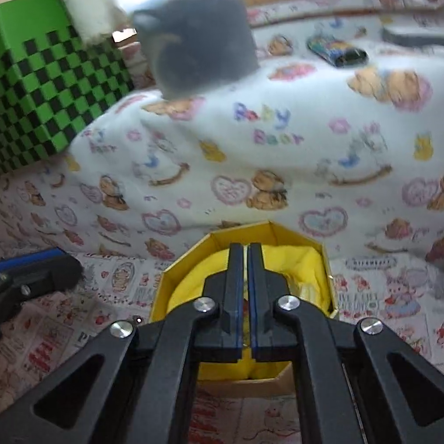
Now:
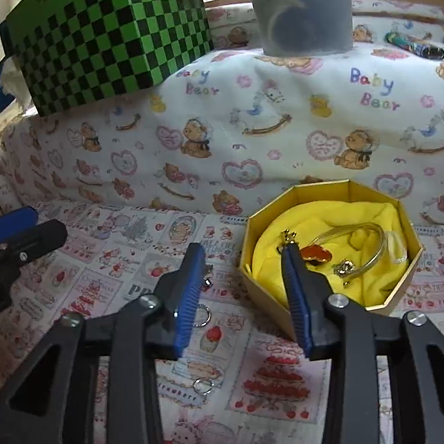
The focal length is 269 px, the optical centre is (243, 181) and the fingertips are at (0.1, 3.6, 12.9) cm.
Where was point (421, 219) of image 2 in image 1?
[367, 251]
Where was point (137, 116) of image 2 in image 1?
[61, 175]
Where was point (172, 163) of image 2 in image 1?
[101, 215]
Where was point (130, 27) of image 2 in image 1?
[25, 101]
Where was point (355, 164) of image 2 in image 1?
[272, 205]
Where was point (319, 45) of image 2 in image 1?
[205, 80]
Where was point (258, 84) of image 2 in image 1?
[147, 137]
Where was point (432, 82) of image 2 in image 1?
[344, 101]
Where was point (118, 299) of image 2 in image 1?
[70, 346]
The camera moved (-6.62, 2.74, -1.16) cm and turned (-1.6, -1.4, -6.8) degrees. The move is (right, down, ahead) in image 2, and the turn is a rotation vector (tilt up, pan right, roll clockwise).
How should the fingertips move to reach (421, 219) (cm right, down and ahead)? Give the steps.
Same point in image 1: (367, 251)
Lens distortion: too large to triangulate
Depth by eye ≈ 20.8 cm
Right of the camera ≈ 16.5 cm
Down from the camera ≈ 3.6 cm
From the fingertips = (right, down, depth) − fingertips = (16.5, 3.6, 20.8) − (0.1, 3.6, 12.9) = (16.4, 0.0, 7.9) cm
Is that point where the fingertips would close? no
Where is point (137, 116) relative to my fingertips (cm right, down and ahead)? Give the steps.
Same point in image 1: (61, 175)
Lens distortion: too large to triangulate
Depth by eye ≈ 22.3 cm
Right of the camera ≈ -9.6 cm
Down from the camera ≈ -5.8 cm
From the fingertips = (right, down, depth) − fingertips = (-9.6, -5.8, 22.3) − (0.1, 3.6, 12.9) = (-9.7, -9.4, 9.4) cm
Is that point where the fingertips would close? no
